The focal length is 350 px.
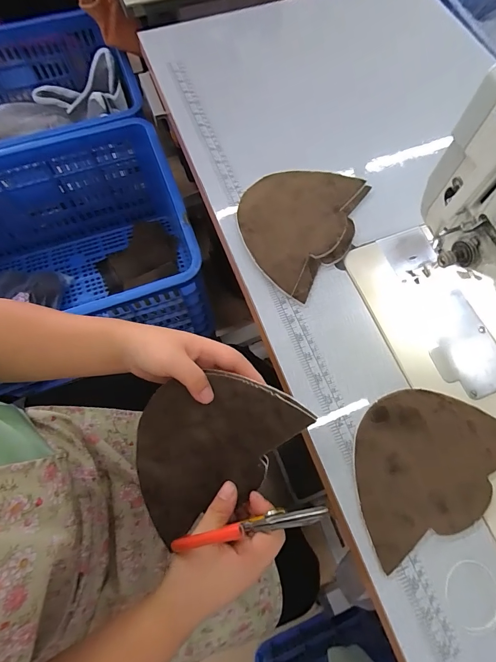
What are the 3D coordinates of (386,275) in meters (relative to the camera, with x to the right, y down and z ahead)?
(0.172, -0.069, 0.432)

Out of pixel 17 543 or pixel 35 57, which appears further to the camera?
pixel 35 57

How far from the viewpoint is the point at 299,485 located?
37.21 inches

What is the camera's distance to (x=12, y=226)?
0.863 m

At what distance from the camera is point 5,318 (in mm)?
360

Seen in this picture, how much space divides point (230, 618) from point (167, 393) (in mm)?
355

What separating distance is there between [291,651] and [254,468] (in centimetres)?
80.5

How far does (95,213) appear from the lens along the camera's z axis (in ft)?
2.920

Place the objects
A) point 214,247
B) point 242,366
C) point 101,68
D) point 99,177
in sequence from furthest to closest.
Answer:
point 214,247, point 101,68, point 99,177, point 242,366

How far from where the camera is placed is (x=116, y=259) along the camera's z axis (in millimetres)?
898

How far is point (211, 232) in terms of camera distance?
1200mm

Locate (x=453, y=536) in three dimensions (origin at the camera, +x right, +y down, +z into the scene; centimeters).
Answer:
(19.4, 19.4, 32.9)

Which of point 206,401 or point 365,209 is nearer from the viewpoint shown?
point 206,401

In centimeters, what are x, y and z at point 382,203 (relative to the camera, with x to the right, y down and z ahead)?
(18.0, -17.1, 46.5)

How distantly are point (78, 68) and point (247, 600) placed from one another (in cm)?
127.8

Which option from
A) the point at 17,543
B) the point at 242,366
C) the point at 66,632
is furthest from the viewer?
the point at 66,632

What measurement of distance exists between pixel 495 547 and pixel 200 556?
0.898 ft

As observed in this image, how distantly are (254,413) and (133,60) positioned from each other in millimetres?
834

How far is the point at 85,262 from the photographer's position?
0.922m

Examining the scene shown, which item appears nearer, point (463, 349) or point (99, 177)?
point (463, 349)

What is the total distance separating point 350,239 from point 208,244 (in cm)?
82.1

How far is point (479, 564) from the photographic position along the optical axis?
321 millimetres

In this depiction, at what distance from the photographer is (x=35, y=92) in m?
0.922
